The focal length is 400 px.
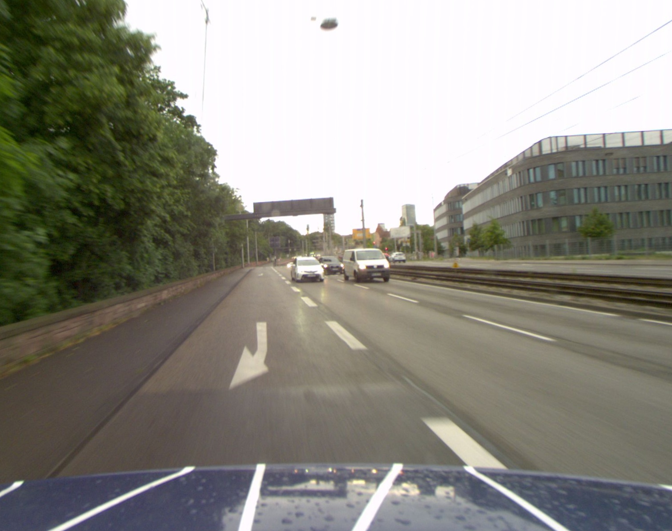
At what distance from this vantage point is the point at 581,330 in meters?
9.22

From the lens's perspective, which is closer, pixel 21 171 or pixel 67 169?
pixel 21 171

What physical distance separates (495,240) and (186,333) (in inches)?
2127

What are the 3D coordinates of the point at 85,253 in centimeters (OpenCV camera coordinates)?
(-669, -30, 967)

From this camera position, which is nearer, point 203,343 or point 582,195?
point 203,343

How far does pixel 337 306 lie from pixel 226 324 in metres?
4.57

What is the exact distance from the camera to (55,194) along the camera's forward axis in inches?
285

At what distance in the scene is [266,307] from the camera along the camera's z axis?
13.6m

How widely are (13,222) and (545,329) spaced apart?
33.3ft

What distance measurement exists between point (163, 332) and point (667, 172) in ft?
240

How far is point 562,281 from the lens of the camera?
1942 centimetres

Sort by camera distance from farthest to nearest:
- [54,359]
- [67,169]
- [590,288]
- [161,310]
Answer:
[590,288]
[161,310]
[67,169]
[54,359]

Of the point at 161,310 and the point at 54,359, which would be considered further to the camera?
the point at 161,310

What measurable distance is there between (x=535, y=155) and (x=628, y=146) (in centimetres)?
1094

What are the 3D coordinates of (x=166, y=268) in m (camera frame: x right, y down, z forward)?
(-7.42, 0.13, 16.41)

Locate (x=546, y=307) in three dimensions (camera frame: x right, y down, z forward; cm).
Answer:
(556, 116, 1254)

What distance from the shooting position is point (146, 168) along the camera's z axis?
10.6 m

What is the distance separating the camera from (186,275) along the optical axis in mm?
20271

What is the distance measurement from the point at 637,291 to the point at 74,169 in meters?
17.2

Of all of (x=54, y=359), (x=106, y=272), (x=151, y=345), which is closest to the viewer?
(x=54, y=359)

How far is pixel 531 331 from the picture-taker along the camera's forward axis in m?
9.23

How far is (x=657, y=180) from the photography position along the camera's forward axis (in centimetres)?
6313

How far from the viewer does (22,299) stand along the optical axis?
6028 mm
